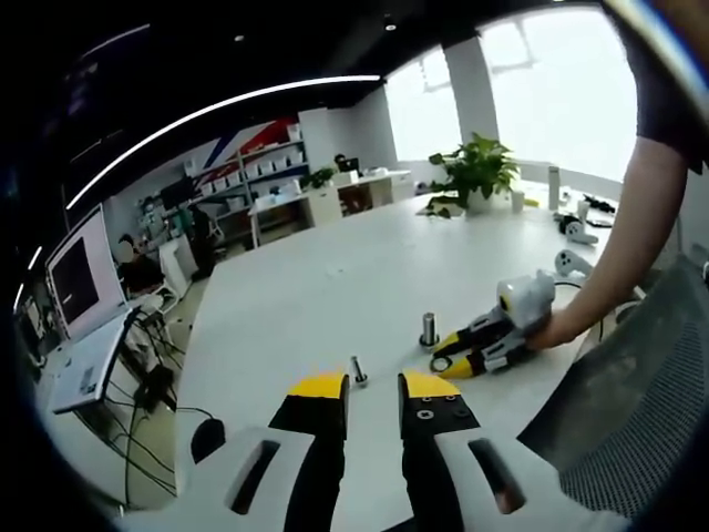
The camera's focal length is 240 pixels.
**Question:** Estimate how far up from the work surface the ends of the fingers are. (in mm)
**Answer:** 195 mm

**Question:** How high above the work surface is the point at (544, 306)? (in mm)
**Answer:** 108 mm

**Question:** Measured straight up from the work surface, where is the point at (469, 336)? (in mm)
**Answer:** 29 mm

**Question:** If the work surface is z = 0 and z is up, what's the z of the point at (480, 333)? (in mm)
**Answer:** 32 mm

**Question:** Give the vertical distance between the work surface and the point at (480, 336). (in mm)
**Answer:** 27 mm

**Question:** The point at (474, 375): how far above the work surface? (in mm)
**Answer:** 0 mm

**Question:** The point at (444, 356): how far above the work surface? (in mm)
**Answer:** 0 mm

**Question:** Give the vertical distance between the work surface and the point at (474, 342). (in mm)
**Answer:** 18 mm

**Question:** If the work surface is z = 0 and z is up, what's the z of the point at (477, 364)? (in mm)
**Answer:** 28 mm

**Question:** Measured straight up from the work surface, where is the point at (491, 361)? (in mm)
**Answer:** 34 mm

